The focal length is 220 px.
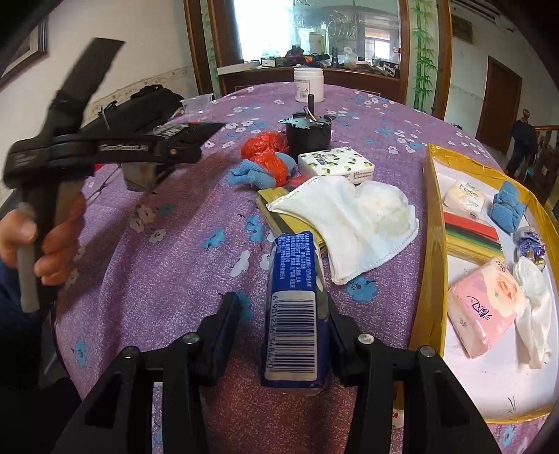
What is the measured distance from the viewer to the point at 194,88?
4.809 feet

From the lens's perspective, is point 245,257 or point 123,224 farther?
point 123,224

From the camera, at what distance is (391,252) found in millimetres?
149

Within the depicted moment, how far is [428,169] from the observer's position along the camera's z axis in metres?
0.198

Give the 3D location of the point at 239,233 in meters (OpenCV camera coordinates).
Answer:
(-0.031, -0.006, 0.181)

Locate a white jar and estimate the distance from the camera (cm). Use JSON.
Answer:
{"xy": [308, 84], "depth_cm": 47.2}

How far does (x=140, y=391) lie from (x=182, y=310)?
0.087 meters

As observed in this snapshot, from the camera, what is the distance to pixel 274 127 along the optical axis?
37.1 cm

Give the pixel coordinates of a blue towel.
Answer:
(508, 206)

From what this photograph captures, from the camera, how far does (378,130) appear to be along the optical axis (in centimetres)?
35.2

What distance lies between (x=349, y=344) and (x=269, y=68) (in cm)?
147.7

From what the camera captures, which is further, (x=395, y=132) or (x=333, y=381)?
(x=395, y=132)

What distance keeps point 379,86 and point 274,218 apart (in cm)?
122.6

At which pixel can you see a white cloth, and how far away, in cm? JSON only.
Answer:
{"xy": [349, 217], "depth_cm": 16.5}

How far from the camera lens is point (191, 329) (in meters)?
0.125

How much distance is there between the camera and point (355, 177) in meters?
0.213

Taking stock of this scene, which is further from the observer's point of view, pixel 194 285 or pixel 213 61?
pixel 213 61

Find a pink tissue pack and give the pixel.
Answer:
(482, 307)

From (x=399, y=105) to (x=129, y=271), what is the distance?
781 millimetres

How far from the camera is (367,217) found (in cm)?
16.2

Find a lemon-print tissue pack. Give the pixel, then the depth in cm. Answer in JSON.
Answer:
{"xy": [335, 164], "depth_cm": 21.0}

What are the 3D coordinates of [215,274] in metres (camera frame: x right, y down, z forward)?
(-0.045, 0.025, 0.155)

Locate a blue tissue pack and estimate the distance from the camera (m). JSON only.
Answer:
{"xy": [297, 314], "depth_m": 0.087}
